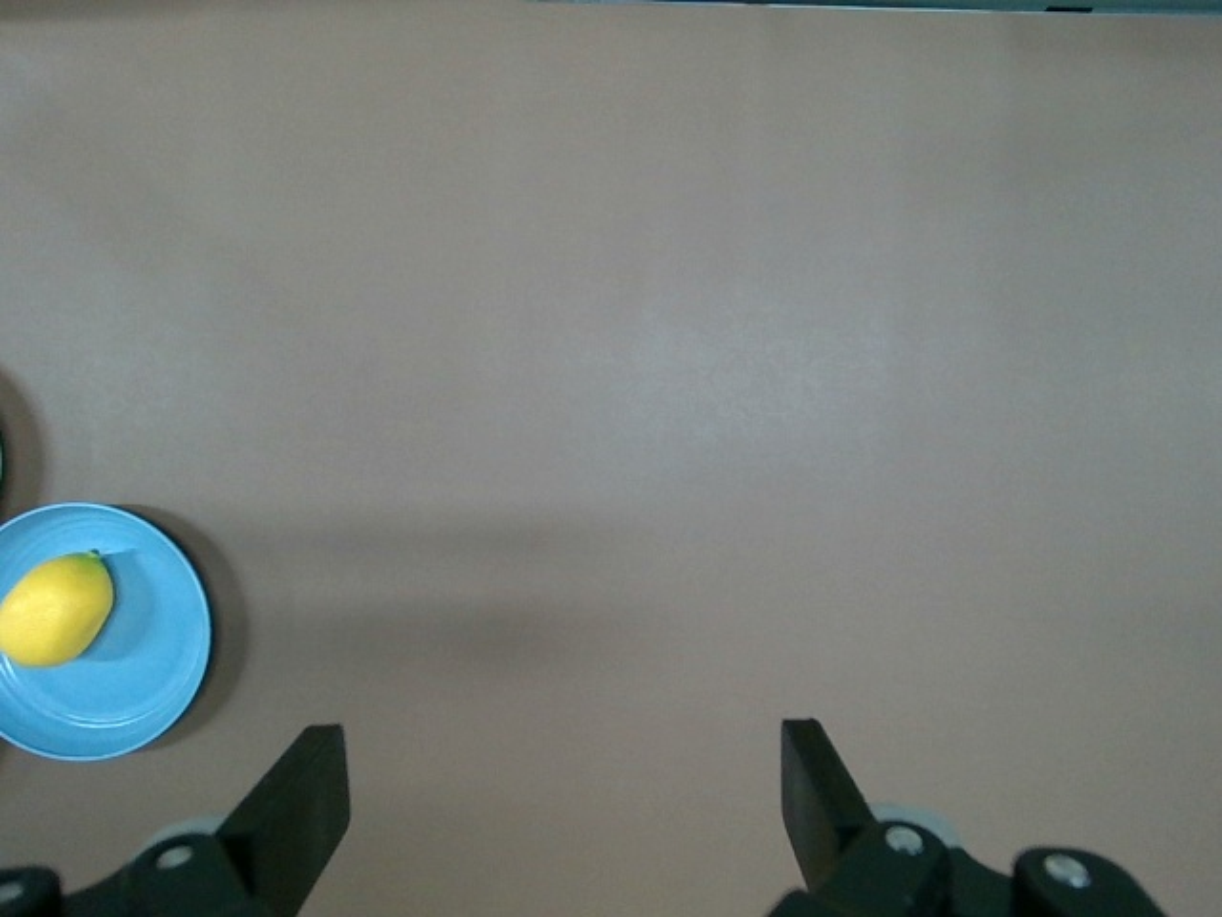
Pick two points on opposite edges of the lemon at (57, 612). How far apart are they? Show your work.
Physical size ≈ 7.6 cm
Edges: (57, 558), (57, 663)
Size in the image = 663 - 558 = 105 px
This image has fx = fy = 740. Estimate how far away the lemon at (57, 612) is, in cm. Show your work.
Distance from the camera = focal length * physical size / size in the image = 740 * 7.6 / 105 = 53.6 cm
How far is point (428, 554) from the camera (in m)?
0.582
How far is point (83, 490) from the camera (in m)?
0.579
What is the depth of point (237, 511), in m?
0.580
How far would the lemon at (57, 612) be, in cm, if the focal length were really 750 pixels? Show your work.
Distance from the camera = focal length * physical size / size in the image = 750 * 7.6 / 105 = 54.3 cm
